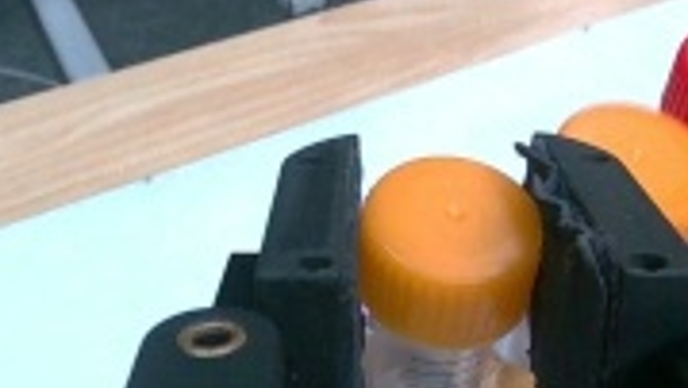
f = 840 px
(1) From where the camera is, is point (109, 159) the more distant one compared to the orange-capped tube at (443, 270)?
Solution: Yes.
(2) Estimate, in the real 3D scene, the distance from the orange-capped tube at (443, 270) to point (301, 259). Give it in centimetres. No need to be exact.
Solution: A straight line from the orange-capped tube at (443, 270) to point (301, 259) would be 2 centimetres long.
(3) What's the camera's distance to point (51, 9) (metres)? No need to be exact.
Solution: Relative to the camera, point (51, 9) sits at a depth of 1.51 metres.
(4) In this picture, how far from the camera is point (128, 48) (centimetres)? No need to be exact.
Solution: Point (128, 48) appears at a camera distance of 149 centimetres.
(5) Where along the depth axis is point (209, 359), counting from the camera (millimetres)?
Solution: Measured from the camera, point (209, 359) is 68 millimetres away.
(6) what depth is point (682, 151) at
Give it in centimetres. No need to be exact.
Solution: The z-distance from the camera to point (682, 151) is 9 centimetres.
